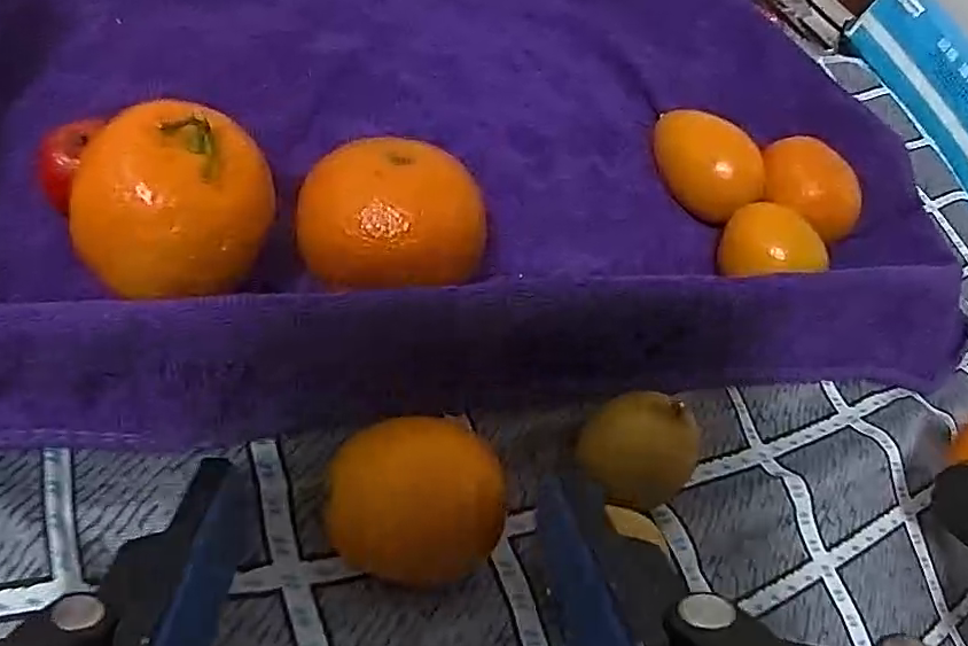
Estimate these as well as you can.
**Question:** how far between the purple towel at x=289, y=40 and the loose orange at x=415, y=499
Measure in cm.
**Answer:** roughly 16.6 cm

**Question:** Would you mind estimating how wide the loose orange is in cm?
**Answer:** roughly 3.2 cm

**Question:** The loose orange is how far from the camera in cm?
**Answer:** roughly 11.6 cm

